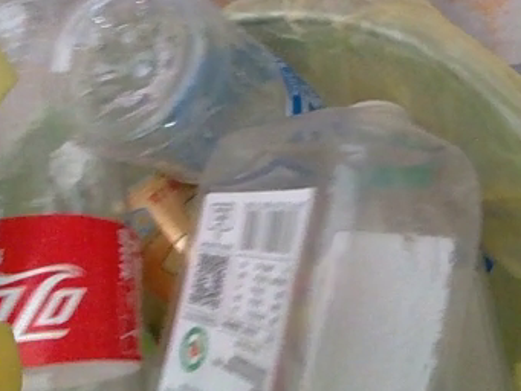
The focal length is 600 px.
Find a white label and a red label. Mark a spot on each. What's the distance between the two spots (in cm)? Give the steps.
White label: pixel (245, 252), depth ≈ 17.3 cm
Red label: pixel (55, 275), depth ≈ 18.1 cm
Gap across the image ≈ 5.9 cm
Depth gap = 18.1 - 17.3 = 0.8 cm
Total distance = sqrt(gap across the image^2 + depth gap^2) = sqrt(5.9^2 + 0.8^2) = 6.0 cm
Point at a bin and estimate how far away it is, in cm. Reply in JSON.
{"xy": [378, 31], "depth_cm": 25.2}
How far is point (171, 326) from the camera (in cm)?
18.5
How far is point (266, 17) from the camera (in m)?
0.267
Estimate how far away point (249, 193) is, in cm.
18.2
